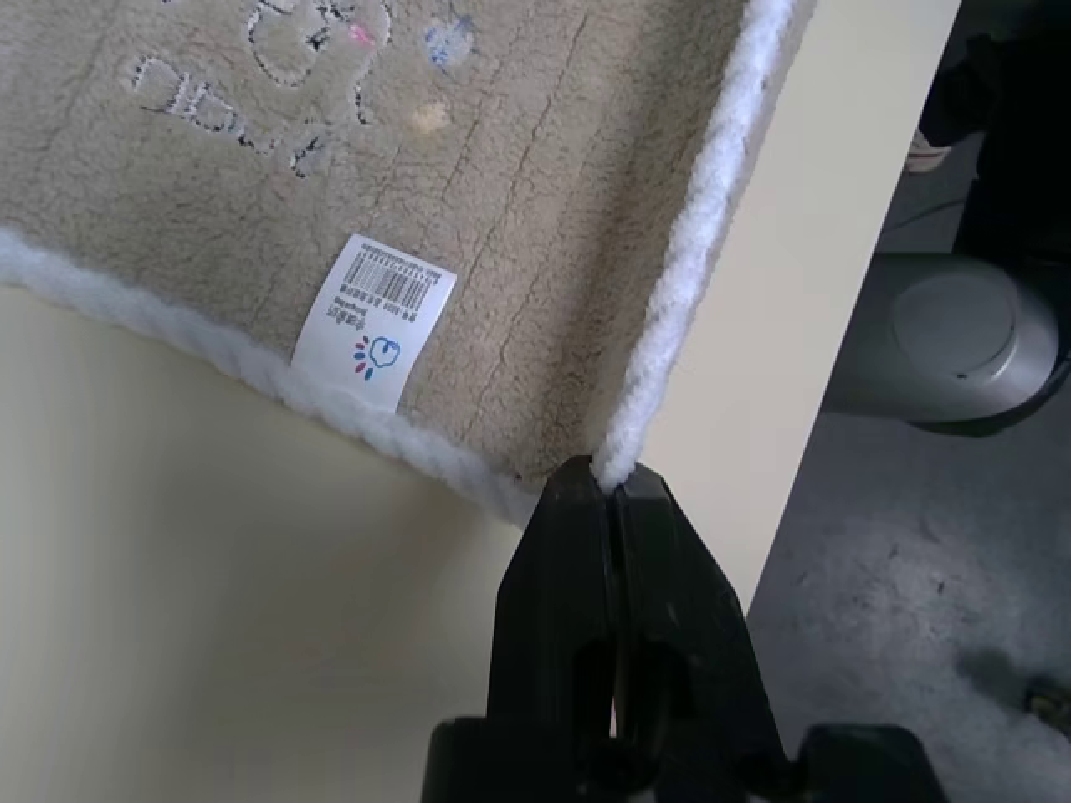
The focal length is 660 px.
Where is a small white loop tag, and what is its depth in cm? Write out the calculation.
Position in the image: (377, 308)
Endpoints: (340, 386), (403, 253)
Span in pixels = √((403 - 340)² + (386 - 253)²) = 147 px
Physical span ≈ 3.2 cm
Depth = focal length × physical span / span in pixels = 660 × 3.2 / 147 = 14.4 cm
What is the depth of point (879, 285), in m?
0.395
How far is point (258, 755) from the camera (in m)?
0.169
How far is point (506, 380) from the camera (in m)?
0.147
